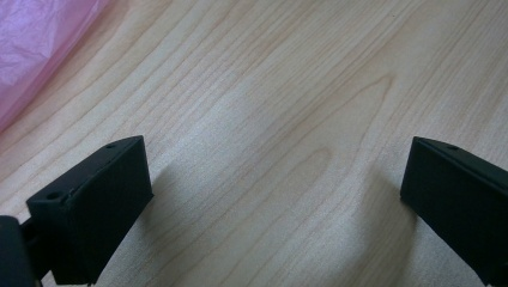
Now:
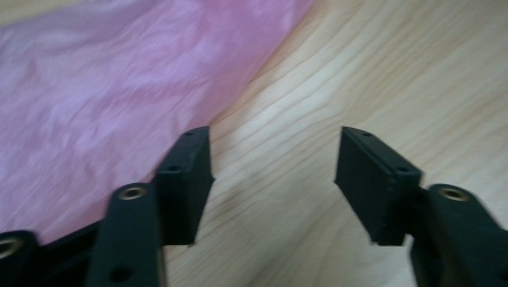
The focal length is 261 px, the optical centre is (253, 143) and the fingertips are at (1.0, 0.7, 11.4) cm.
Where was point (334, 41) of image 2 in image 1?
[129, 56]
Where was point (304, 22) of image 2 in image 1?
[96, 32]
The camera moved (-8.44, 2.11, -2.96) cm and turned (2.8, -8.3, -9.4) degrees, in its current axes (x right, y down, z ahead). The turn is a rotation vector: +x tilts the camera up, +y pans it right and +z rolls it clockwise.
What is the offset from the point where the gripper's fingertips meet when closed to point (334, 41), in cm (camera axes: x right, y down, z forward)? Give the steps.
In image 1: (129, 56)
Lens distortion: small
Without the rotation = (129, 56) rotated by (-2.8, 8.3, 9.4) degrees = (188, 59)
Disparity in x = 188 - 334 = -146 px
Pixels from centre = 188 - 253 = -65 px
Depth = (focal length * move right - pixels from centre * move ahead) / disparity = (261 * (-8.44) - (-65) * (-2.96)) / (-146) = (-2202.84 - 192.4) / (-146) = -2395.24 / (-146) = 16.4 cm
Right of the camera = (x - centre x) * depth / focal length = (334 - 253) * 16.4 / 261 = 5.1 cm
Down from the camera = (y - centre y) * depth / focal length = (41 - 143) * 16.4 / 261 = -6.4 cm
From the fingertips = (right, down, depth) - fingertips = (5.1, -6.4, 16.4) - (1.0, 0.7, 11.4) = (4.1, -7.1, 5.0) cm
If I closed now, would that point be between the fingertips? no
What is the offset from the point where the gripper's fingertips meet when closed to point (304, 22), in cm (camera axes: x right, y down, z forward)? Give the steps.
In image 1: (96, 32)
Lens distortion: small
Without the rotation = (96, 32) rotated by (-2.8, 8.3, 9.4) degrees = (163, 34)
Disparity in x = 163 - 304 = -141 px
Pixels from centre = 163 - 253 = -90 px
Depth = (focal length * move right - pixels from centre * move ahead) / disparity = (261 * (-8.44) - (-90) * (-2.96)) / (-141) = (-2202.84 - 266.4) / (-141) = -2469.24 / (-141) = 17.5 cm
Right of the camera = (x - centre x) * depth / focal length = (304 - 253) * 17.5 / 261 = 3.4 cm
Down from the camera = (y - centre y) * depth / focal length = (22 - 143) * 17.5 / 261 = -8.1 cm
From the fingertips = (right, down, depth) - fingertips = (3.4, -8.1, 17.5) - (1.0, 0.7, 11.4) = (2.4, -8.8, 6.1) cm
If I closed now, would that point be between the fingertips? no
